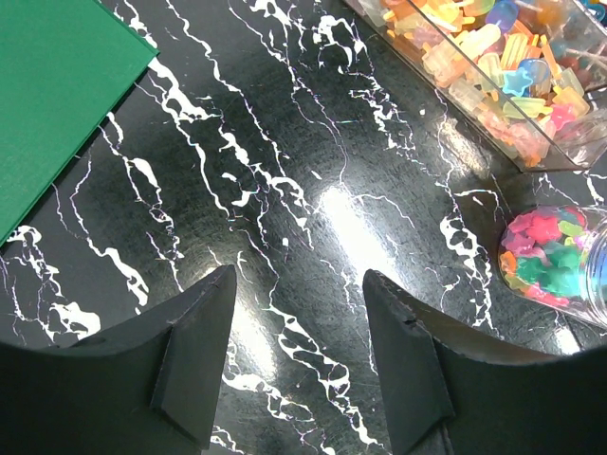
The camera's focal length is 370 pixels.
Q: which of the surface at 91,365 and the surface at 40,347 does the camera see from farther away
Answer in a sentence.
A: Between the surface at 91,365 and the surface at 40,347, the one lying at greater depth is the surface at 40,347.
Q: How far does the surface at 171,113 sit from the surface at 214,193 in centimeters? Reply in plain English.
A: Straight-line distance, the surface at 214,193 to the surface at 171,113: 7.0 centimetres.
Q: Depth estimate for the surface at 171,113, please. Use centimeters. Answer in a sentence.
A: The camera sees the surface at 171,113 at a depth of 28.4 centimetres.
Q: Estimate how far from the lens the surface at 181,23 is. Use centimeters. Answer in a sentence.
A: The estimated depth of the surface at 181,23 from the camera is 27.9 centimetres.
